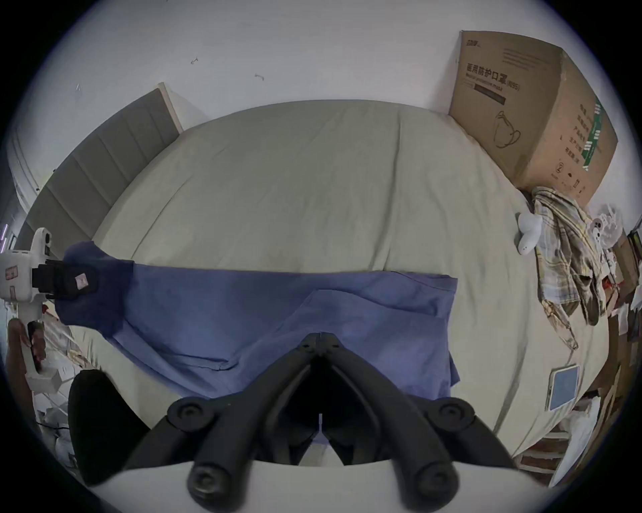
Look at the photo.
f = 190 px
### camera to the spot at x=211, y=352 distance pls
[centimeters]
Roughly 17.8cm.

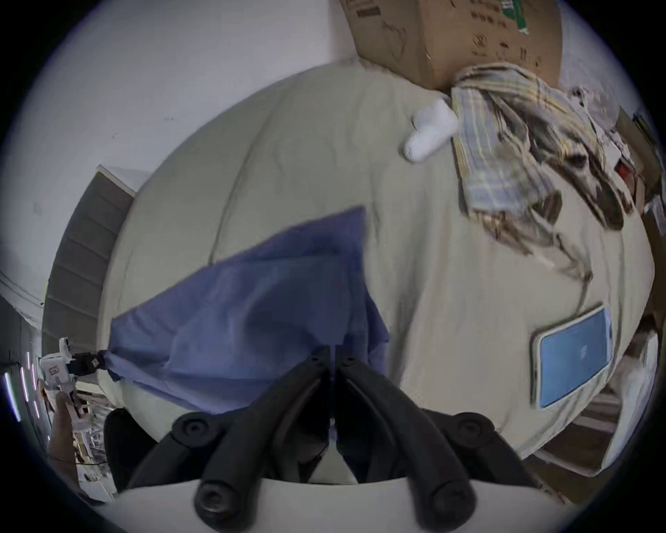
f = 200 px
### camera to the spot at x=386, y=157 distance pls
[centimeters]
Roughly 21.9cm.

